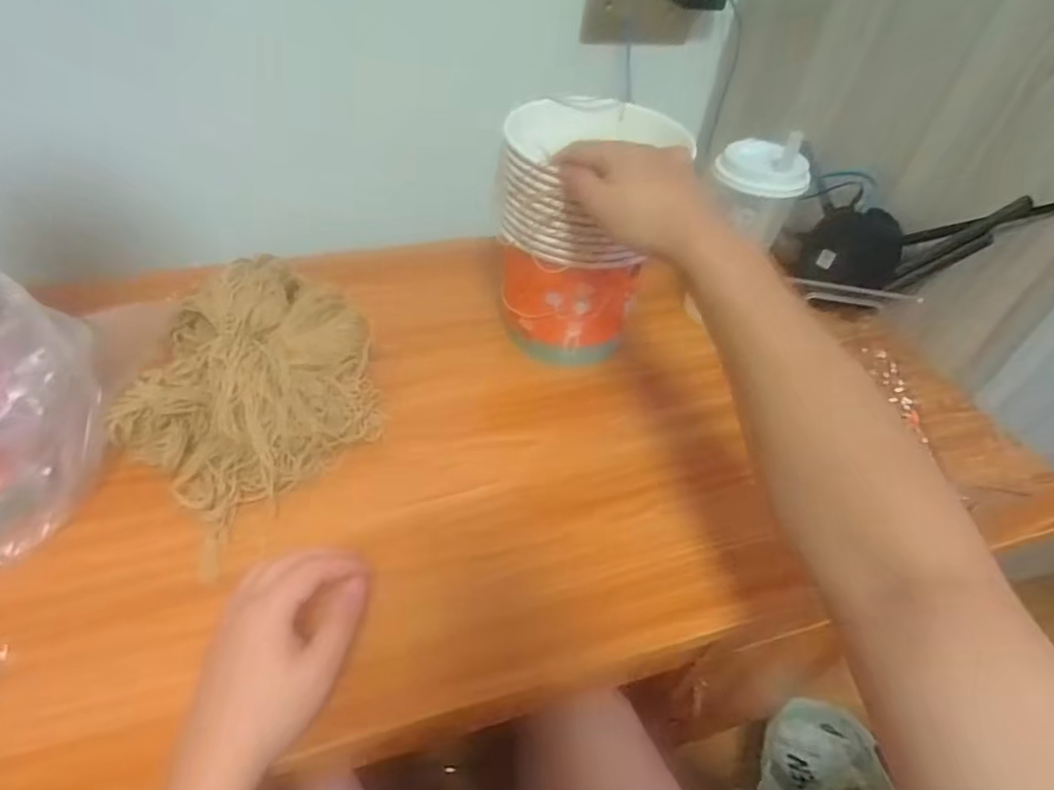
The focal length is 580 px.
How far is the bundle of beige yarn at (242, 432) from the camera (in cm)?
51.2
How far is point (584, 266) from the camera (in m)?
0.500
